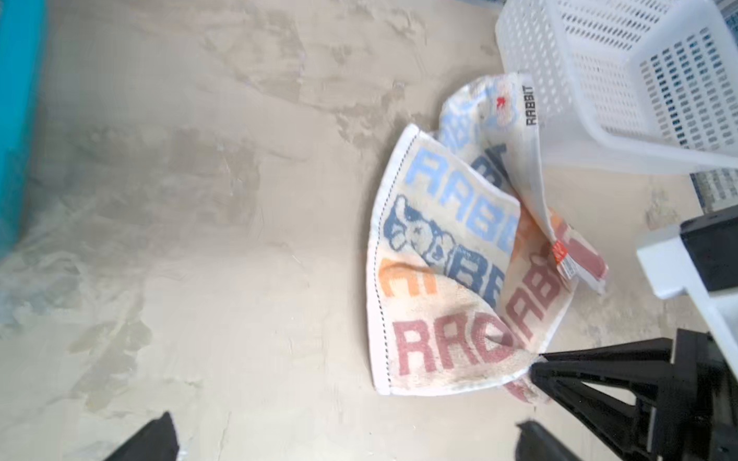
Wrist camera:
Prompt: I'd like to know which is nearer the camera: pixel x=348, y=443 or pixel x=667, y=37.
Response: pixel x=348, y=443

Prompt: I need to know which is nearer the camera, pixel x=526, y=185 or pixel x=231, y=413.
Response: pixel x=231, y=413

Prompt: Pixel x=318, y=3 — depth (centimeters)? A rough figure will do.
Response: 40 cm

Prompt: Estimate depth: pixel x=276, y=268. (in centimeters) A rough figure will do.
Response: 29 cm

